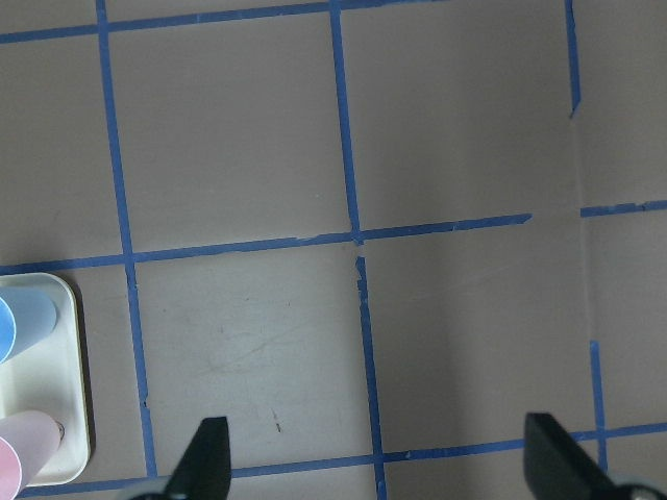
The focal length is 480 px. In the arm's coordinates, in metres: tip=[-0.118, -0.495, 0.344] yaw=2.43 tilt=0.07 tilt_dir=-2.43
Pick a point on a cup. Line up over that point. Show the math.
Cup: pixel (26, 307)
Spot straight below the gripper: (344, 295)
Gap right in the image ≈ -0.299 m
Gap up in the image ≈ -0.001 m
Image right, in the arm's axes = (cos(yaw), sin(yaw)) = (cos(2.43), sin(2.43)) = (-0.757, 0.653)
Image up, in the arm's axes = (-sin(yaw), cos(yaw)) = (-0.653, -0.757)
Move = gap right × image right + gap up × image up = -0.299 × (-0.757, 0.653) + (-0.001) × (-0.653, -0.757) = (0.227, -0.194) m
Goal = tip + move = (-0.118, -0.495) + (0.227, -0.194) = (0.109, -0.689) m
Length of the move = √(0.227² + (-0.194)²) = 0.299 m
Already lined up (within 0.02 m)? 0.299 ≥ 0.02, so no
